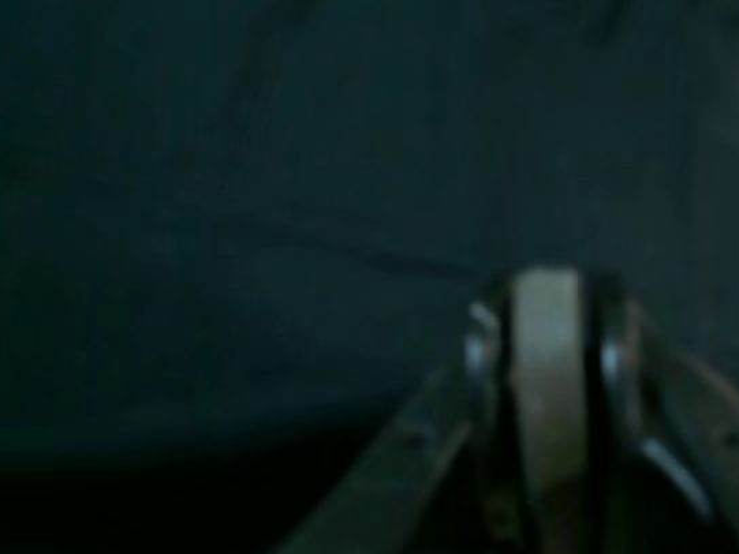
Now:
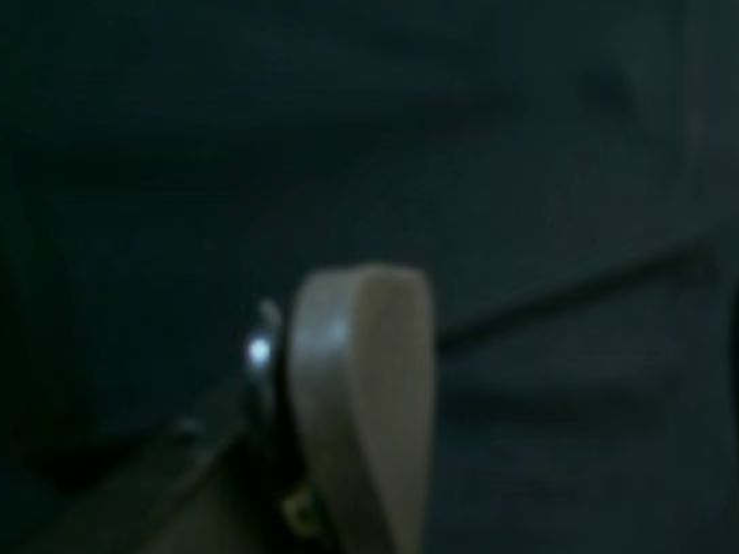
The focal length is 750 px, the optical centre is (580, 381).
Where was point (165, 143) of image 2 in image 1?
[159, 395]
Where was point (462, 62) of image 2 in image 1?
[457, 274]
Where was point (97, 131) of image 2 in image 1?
[92, 388]
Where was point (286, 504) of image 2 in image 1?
on the gripper
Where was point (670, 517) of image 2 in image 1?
out of view
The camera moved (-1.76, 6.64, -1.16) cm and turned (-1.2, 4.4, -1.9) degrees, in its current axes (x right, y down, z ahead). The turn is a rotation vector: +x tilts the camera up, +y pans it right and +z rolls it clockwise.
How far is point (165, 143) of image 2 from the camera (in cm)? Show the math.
Match in image 1: (159, 395)
Lens distortion: small
Without the rotation = (159, 395) rotated by (1.2, -4.4, 1.9) degrees = (80, 364)
Disparity in y = 364 - 143 = 221 px
Pixels from centre = 364 - 381 = -17 px
Depth = (focal length * move down - pixels from centre * move ahead) / disparity = (750 * 6.64 - (-17) * (-1.16)) / 221 = (4980 - 19.72) / 221 = 4960.28 / 221 = 22.4 cm
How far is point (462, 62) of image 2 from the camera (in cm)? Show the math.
Match in image 1: (457, 274)
Lens distortion: small
Without the rotation = (457, 274) rotated by (1.2, -4.4, 1.9) degrees = (400, 251)
Disparity in y = 251 - 62 = 189 px
Pixels from centre = 251 - 381 = -130 px
Depth = (focal length * move down - pixels from centre * move ahead) / disparity = (750 * 6.64 - (-130) * (-1.16)) / 189 = (4980 - 150.8) / 189 = 4829.2 / 189 = 25.6 cm
